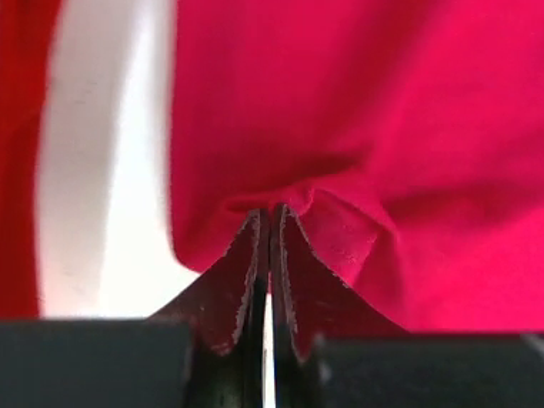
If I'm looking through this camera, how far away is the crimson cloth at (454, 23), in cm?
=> about 16 centimeters
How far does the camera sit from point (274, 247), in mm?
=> about 117 millimeters
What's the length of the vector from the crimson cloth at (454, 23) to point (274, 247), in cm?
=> about 9 centimeters
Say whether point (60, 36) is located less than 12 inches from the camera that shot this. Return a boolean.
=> true
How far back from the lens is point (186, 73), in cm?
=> about 16 centimeters
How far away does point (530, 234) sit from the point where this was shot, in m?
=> about 0.19 meters
